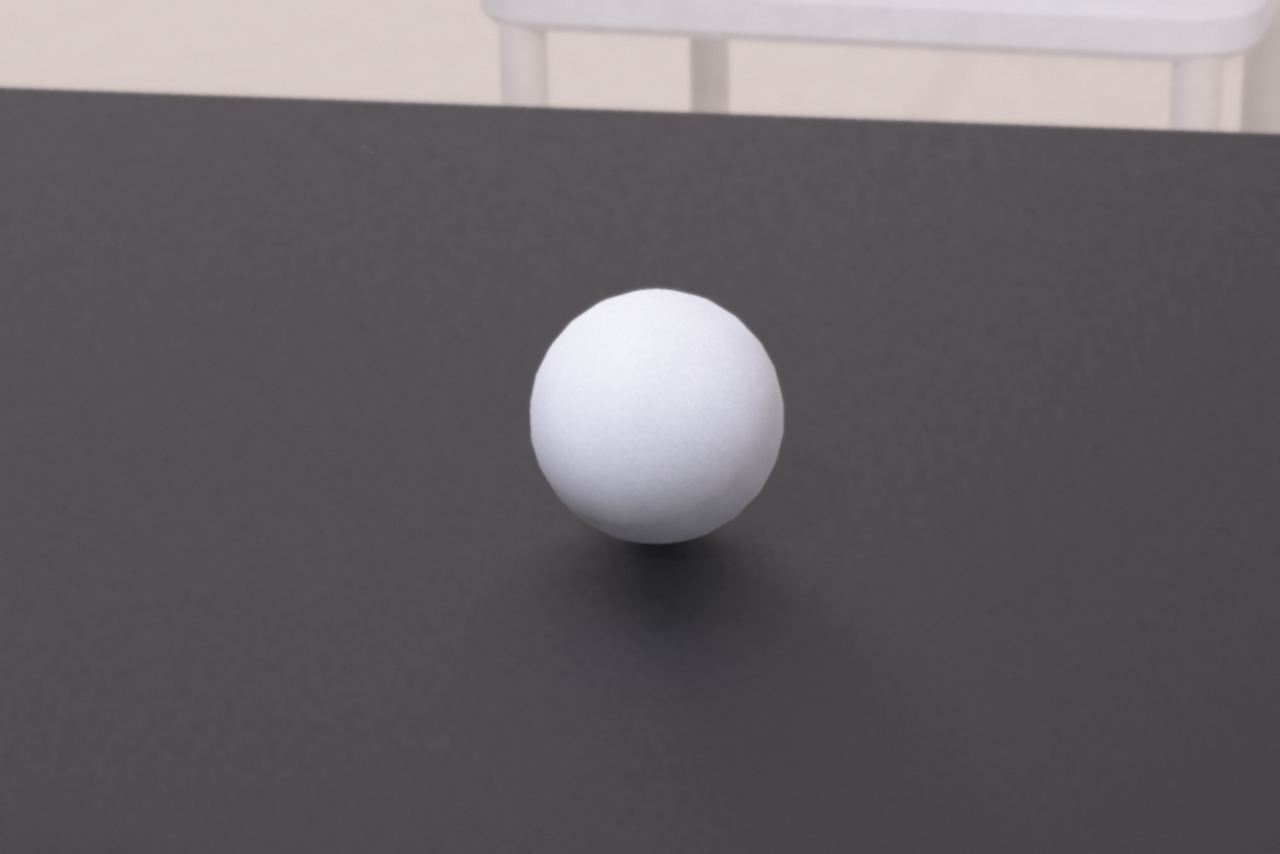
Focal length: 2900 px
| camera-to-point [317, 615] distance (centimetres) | 47 |
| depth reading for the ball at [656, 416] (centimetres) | 47 |
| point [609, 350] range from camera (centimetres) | 47 |
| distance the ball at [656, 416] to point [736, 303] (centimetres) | 15 |
